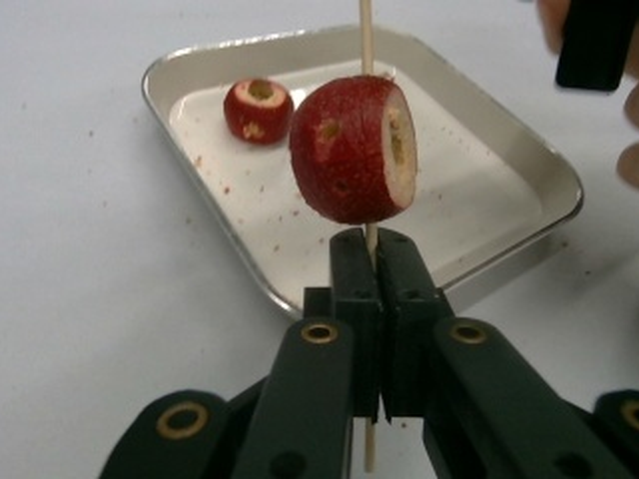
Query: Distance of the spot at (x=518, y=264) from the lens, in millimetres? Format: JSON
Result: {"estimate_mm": 173}
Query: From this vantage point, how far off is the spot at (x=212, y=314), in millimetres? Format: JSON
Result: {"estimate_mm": 138}
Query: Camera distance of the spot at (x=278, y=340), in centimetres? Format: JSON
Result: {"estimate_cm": 13.6}
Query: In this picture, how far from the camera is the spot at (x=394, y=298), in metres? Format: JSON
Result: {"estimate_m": 0.075}
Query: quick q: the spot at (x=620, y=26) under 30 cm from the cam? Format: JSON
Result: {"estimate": true}
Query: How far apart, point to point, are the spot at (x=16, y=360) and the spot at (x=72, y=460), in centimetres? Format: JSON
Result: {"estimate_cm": 3.3}
